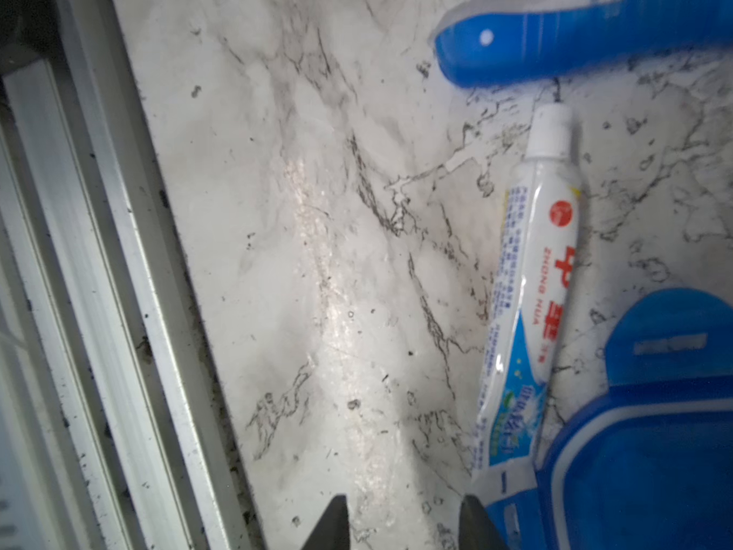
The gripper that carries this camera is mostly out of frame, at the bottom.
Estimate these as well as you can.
Q: Straight-line distance, gripper fingertips to the toothpaste tube at <534, 292>?
A: 6.8 cm
Q: Left or right: where is the metal rail at <69, 281> relative to the jaws?
A: left
Q: From fingertips to the lid at <713, 505>, what's the distance?
A: 9.4 cm
Q: If the gripper moves 9 cm in the direction it points, is it still short of the metal rail at <69, 281>, or not? Return a boolean.
A: false
Q: Looking through the wrist camera, do I go up or down to face the metal rail at <69, 281> head-on?
A: up
